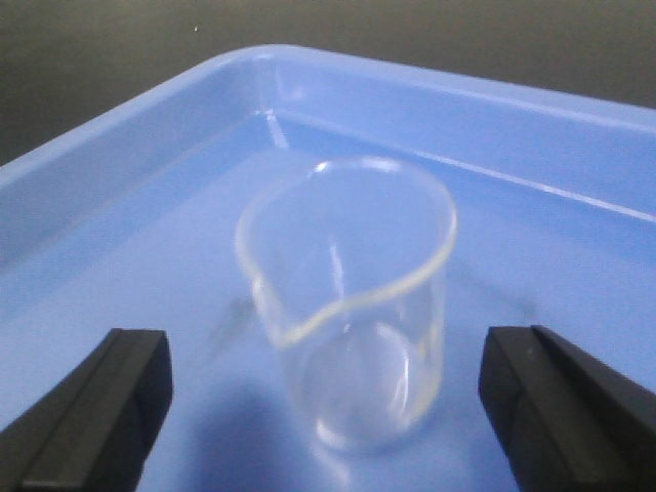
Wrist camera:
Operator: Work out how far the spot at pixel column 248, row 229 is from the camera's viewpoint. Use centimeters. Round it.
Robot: It's 19 centimeters away.
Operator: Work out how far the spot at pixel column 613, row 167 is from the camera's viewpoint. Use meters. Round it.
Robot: Maybe 0.18 meters.
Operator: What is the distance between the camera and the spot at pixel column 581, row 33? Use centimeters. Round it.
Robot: Estimated at 34 centimeters.
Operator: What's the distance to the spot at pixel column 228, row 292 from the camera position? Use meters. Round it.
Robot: I'd say 0.19 meters.
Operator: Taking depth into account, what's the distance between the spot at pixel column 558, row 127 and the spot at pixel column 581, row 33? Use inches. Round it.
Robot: Around 8 inches, point to point.
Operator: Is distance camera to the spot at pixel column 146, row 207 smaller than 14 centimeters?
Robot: no
